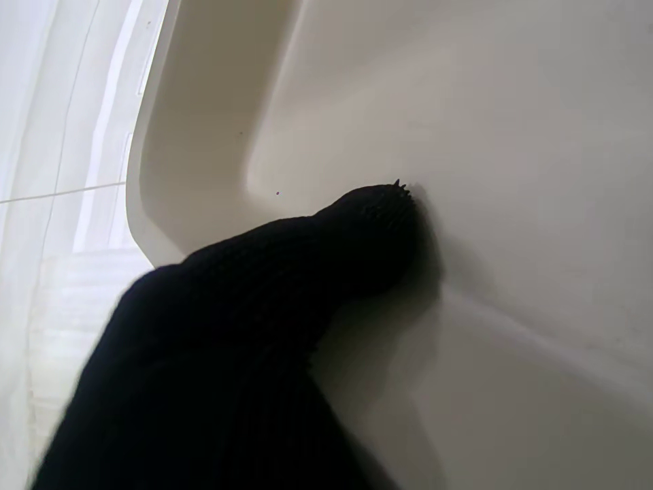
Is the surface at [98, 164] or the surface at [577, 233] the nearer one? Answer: surface at [577, 233]
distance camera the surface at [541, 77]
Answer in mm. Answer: 98
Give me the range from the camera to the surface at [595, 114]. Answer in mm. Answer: 89
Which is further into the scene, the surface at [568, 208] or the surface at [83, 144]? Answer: surface at [83, 144]
